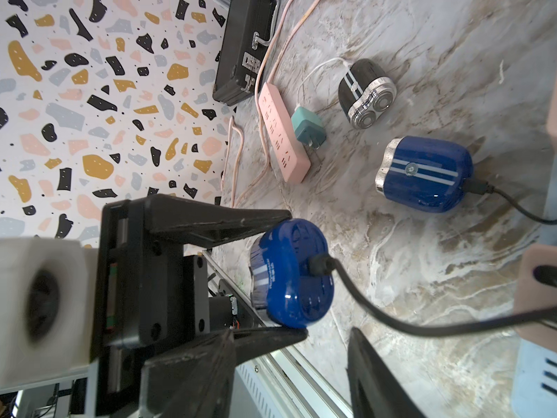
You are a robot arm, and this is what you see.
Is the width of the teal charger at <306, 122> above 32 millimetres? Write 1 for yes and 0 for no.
1
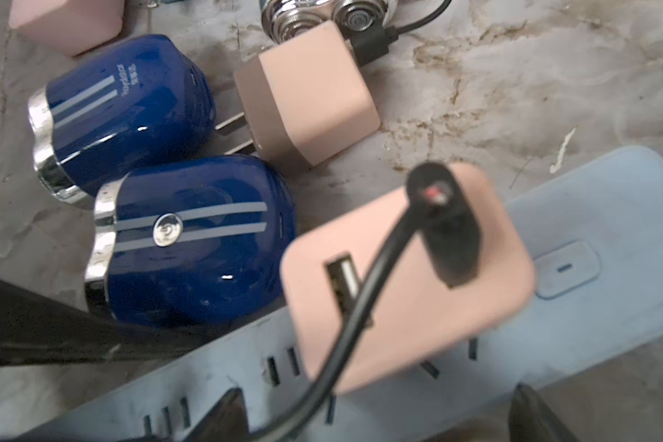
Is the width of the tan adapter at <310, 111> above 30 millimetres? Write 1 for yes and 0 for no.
1
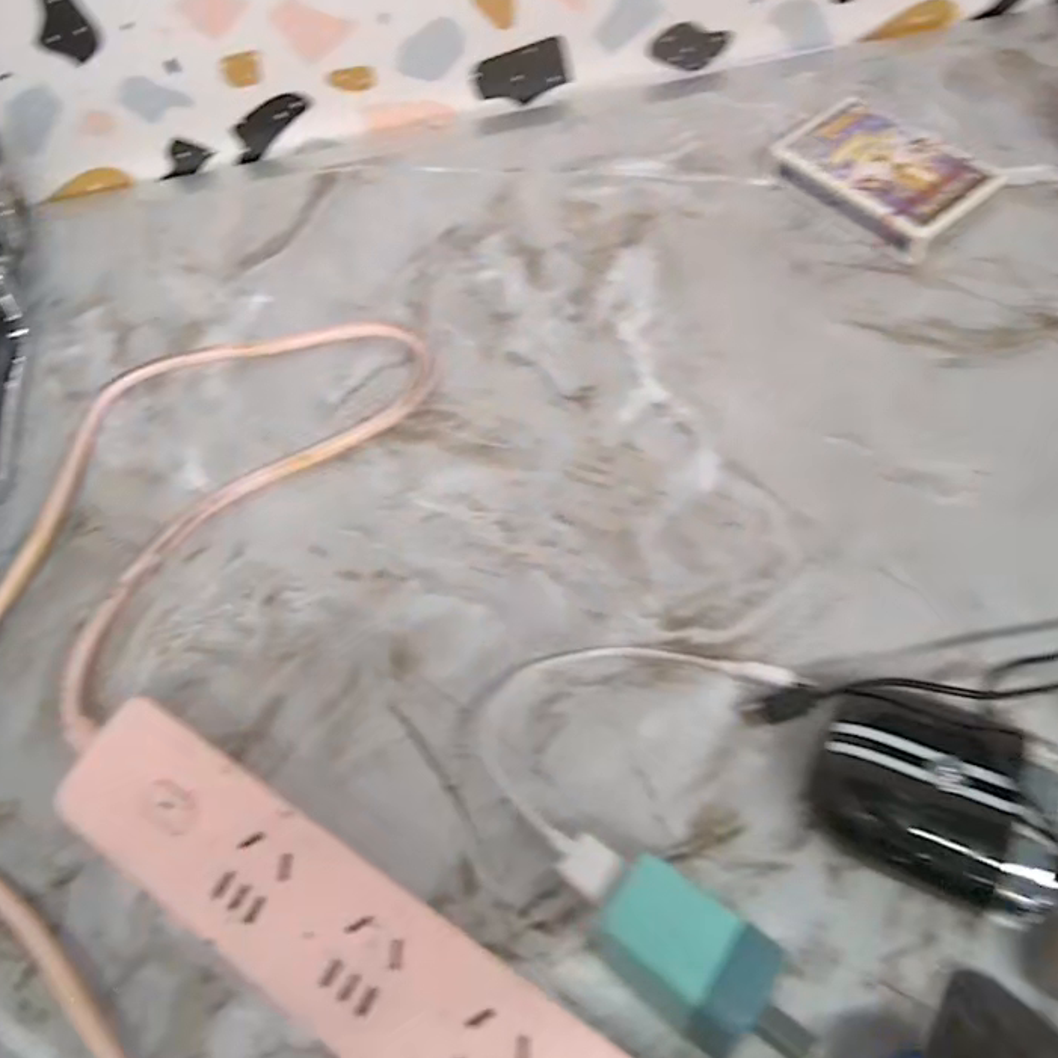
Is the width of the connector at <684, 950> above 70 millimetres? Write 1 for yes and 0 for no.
0
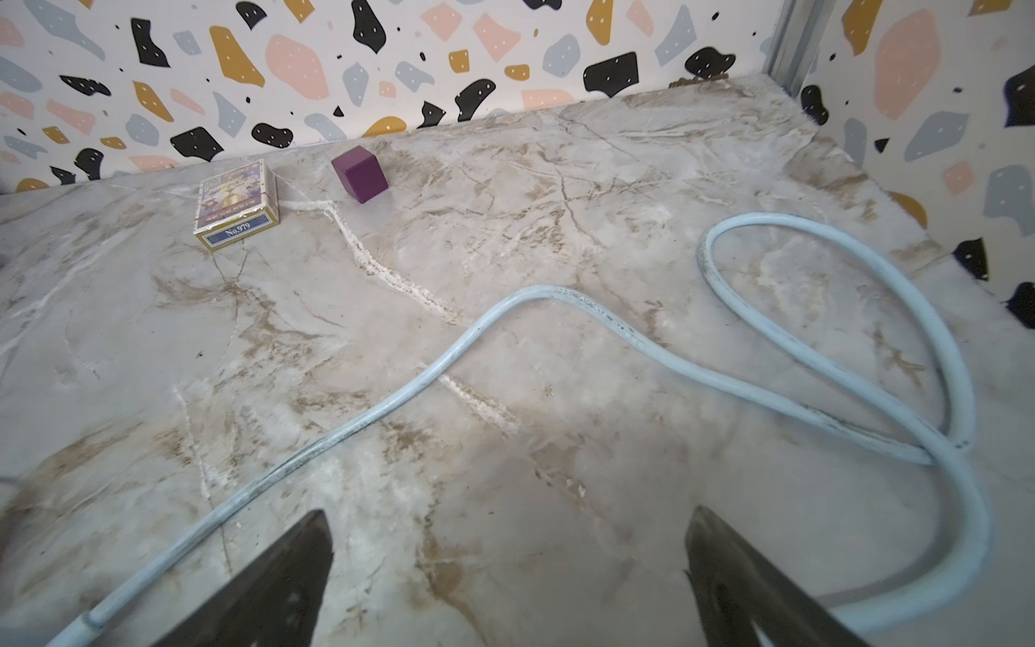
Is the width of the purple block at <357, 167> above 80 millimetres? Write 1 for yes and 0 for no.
0
